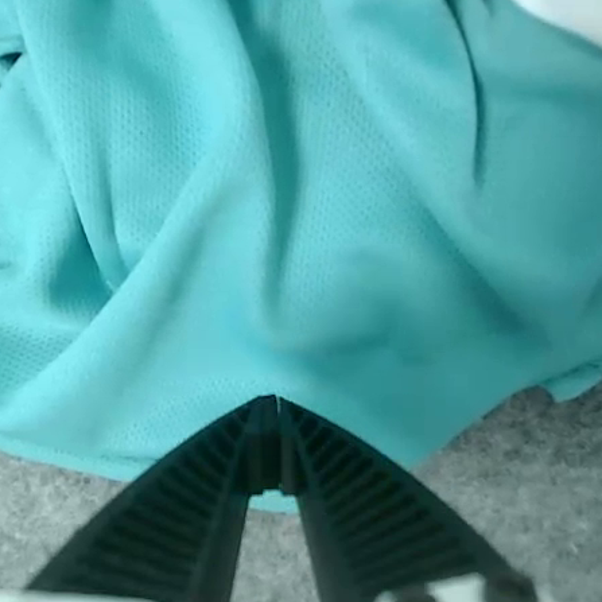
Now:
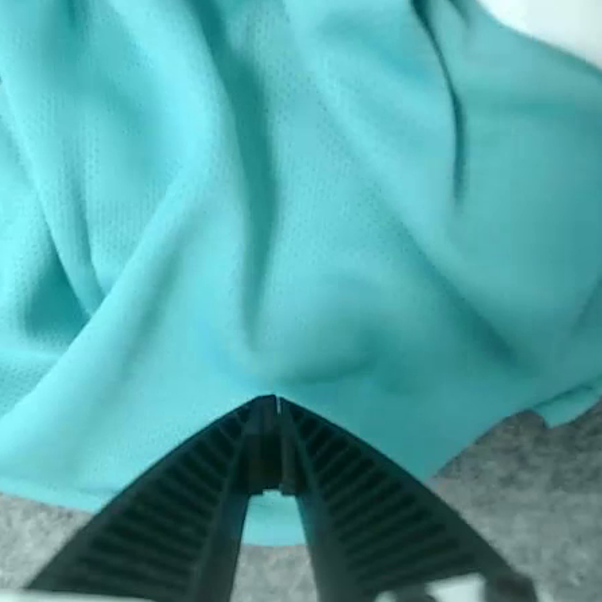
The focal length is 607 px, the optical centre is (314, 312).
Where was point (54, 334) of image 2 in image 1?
[77, 305]
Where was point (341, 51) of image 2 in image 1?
[370, 33]
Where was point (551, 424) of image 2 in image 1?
[557, 400]
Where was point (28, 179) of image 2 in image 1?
[53, 153]
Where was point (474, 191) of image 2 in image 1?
[493, 174]
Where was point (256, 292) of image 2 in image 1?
[277, 268]
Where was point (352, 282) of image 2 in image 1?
[370, 259]
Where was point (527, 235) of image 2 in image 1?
[542, 217]
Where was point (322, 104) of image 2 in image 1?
[348, 84]
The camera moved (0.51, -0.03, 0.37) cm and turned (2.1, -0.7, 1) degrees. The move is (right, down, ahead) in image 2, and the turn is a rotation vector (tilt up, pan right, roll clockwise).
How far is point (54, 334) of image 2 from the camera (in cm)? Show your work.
Same point in image 1: (77, 305)
Lens distortion: small
With the camera's turn undone = (77, 305) rotated by (-2.1, 0.7, -1) degrees = (86, 331)
Parallax in x = 86 - 54 = 32 px
Pixels from centre = 86 - 314 = -228 px
Depth = (focal length * move right - pixels from centre * move ahead) / parallax = (607 * 0.51 - (-228) * 0.37) / 32 = (309.57 - (-84.36)) / 32 = 393.93 / 32 = 12.3 cm
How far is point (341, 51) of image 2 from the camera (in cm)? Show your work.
Same point in image 1: (370, 33)
Lens distortion: small
With the camera's turn undone = (370, 33) rotated by (-2.1, 0.7, -1) degrees = (372, 58)
Parallax in x = 372 - 341 = 31 px
Pixels from centre = 372 - 314 = 58 px
Depth = (focal length * move right - pixels from centre * move ahead) / parallax = (607 * 0.51 - 58 * 0.37) / 31 = (309.57 - 21.46) / 31 = 288.11 / 31 = 9.3 cm
